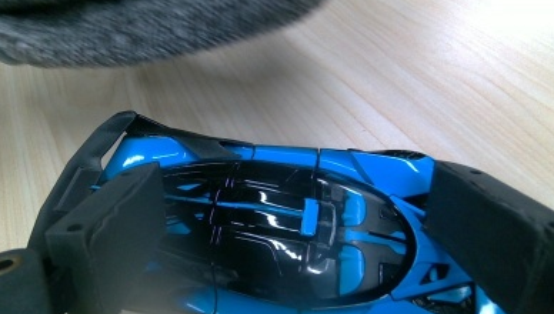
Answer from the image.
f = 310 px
* **the spot at x=263, y=300 camera range:** 9 cm
* **the car located at x=273, y=224 camera range:** 9 cm
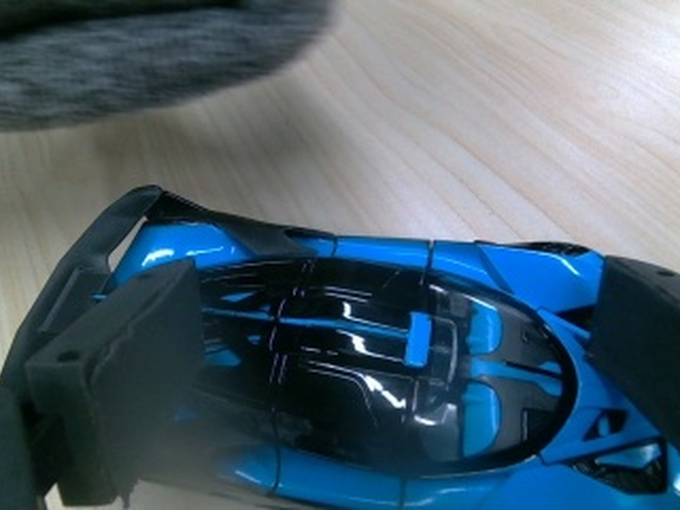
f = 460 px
* **the car located at x=375, y=372 camera range:** 9 cm
* **the spot at x=404, y=158 camera range:** 16 cm
